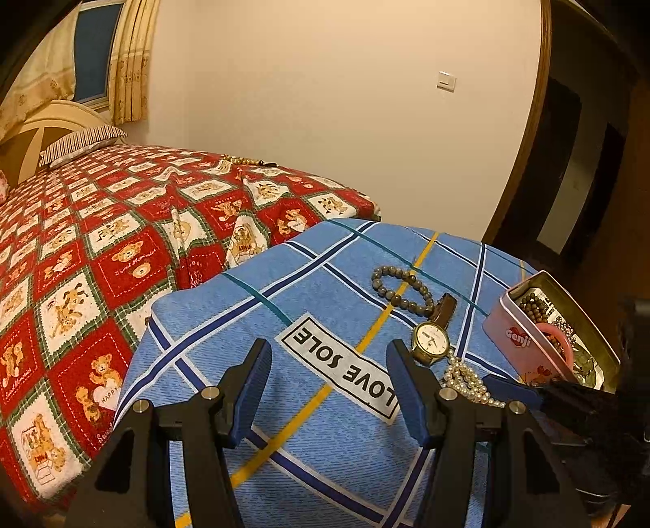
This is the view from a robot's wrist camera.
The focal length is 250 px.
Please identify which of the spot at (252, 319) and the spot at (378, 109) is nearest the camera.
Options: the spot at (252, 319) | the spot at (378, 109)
the spot at (252, 319)

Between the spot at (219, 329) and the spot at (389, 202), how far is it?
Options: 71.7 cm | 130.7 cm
130.7 cm

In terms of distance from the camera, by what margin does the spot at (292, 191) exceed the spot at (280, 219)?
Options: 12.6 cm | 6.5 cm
6.5 cm

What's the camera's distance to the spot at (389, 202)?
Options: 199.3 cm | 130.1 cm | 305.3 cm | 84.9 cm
130.1 cm

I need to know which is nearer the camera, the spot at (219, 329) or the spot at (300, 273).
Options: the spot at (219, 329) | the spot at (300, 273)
the spot at (219, 329)

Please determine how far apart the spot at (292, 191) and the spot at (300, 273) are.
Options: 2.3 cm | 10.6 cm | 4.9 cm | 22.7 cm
22.7 cm

